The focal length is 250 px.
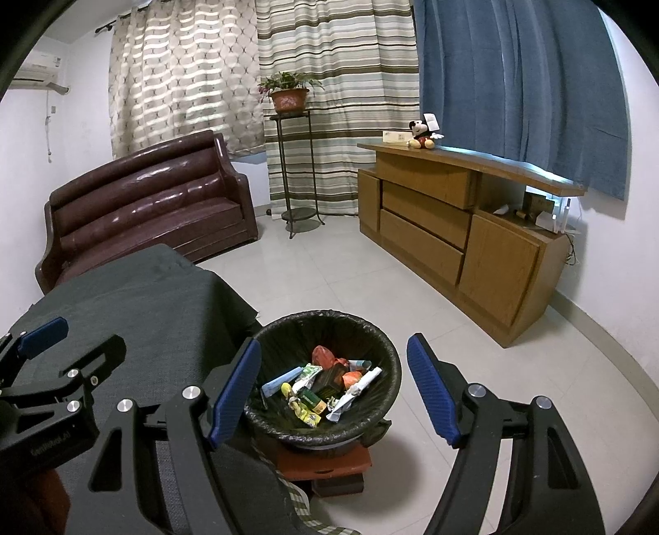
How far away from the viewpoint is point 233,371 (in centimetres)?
8.7

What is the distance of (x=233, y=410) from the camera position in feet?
0.248

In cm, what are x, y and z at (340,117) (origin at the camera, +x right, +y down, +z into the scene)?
(4.8, -125.0, 169.0)

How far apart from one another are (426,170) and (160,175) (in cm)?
198.9

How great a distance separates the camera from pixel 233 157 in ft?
6.528

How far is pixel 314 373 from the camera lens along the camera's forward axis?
1.364ft

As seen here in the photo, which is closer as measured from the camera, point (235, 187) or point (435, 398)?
point (435, 398)

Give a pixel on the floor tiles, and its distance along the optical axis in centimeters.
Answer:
(350, 272), 141.7 centimeters

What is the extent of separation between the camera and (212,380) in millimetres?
81

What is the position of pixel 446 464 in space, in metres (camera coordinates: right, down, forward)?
(0.316, 0.522, 0.516)

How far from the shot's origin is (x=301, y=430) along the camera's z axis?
305 mm

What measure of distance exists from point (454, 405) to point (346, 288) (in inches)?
48.26

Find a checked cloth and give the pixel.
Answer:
[297, 498]

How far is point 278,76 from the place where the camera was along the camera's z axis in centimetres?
129.9

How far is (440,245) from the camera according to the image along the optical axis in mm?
1077

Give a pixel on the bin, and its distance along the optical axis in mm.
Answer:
[383,350], 363 mm

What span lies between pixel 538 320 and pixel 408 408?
0.821 metres

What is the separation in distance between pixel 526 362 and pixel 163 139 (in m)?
2.879

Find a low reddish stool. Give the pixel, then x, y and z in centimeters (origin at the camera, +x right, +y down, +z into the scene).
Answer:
(334,465), at (0.0, 34.5, 37.4)

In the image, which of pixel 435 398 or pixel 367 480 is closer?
pixel 435 398

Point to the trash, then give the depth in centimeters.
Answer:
(321, 387), 37.1 centimeters

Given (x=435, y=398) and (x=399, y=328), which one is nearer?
(x=435, y=398)
